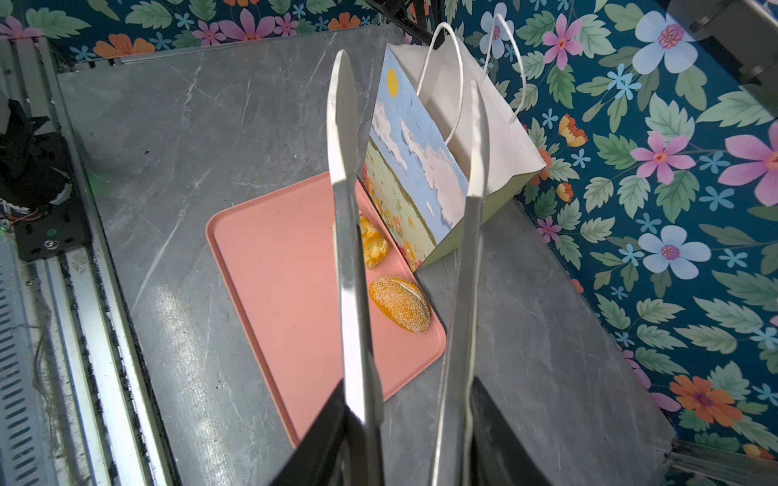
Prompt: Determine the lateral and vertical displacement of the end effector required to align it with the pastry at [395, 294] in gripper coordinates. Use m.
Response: Left 0.014m and down 0.190m

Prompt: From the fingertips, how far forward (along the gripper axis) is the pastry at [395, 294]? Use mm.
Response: 291mm

